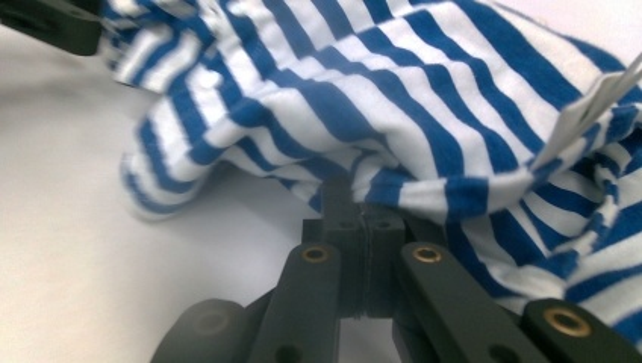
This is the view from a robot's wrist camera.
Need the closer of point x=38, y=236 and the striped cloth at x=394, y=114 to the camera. The striped cloth at x=394, y=114
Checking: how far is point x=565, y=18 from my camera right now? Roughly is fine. Approx. 18 centimeters
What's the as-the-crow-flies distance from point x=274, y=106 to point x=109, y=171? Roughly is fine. Approx. 11 centimeters
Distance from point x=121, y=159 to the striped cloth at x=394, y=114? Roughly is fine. Approx. 14 centimeters
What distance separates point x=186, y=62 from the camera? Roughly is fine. Approx. 14 centimeters
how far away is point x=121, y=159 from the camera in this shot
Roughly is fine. Approx. 16 centimeters
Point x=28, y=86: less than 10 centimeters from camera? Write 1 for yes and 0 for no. 0
